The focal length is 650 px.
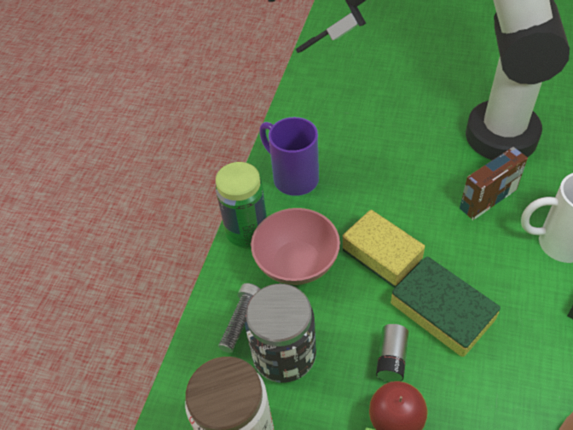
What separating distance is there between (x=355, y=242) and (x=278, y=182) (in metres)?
0.164

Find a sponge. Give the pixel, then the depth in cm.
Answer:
[383,248], 84.3 cm

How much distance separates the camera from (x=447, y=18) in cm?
119.4

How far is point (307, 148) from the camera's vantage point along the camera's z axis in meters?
0.882

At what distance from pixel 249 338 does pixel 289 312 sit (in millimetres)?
54

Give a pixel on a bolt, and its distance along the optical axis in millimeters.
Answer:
(237, 318), 807 millimeters

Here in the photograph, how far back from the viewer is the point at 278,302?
2.361 feet

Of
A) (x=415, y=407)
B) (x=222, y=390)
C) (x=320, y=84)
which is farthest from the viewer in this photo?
(x=320, y=84)

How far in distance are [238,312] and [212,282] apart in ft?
0.248

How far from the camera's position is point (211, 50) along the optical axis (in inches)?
84.88

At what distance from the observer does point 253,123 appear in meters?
1.935

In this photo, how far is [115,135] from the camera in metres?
1.936

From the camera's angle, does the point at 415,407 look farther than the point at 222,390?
Yes

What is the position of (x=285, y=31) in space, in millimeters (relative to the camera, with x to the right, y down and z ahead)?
(-4, -621, 2197)

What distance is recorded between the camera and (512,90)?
0.886 metres

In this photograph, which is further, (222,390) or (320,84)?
(320,84)

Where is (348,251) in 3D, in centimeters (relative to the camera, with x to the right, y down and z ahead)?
(8.4, 4.9, 87.6)

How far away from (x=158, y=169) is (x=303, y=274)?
1.072m

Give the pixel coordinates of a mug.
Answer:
(292, 165)

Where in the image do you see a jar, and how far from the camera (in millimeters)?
(240, 201), 821 millimeters

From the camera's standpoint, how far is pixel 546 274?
84.5 centimetres
